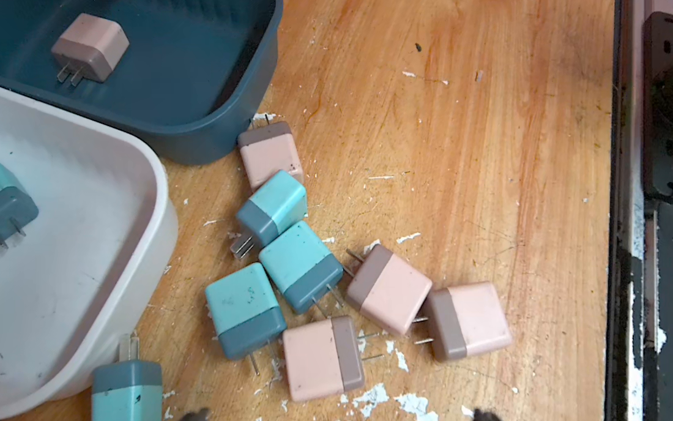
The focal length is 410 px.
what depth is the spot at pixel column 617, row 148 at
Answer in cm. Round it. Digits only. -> 35
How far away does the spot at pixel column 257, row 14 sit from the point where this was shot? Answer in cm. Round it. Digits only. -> 37
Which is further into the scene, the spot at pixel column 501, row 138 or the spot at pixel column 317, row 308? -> spot at pixel column 501, row 138
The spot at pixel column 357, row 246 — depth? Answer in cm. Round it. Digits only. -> 31
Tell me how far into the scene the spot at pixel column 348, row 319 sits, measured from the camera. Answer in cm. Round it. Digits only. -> 26
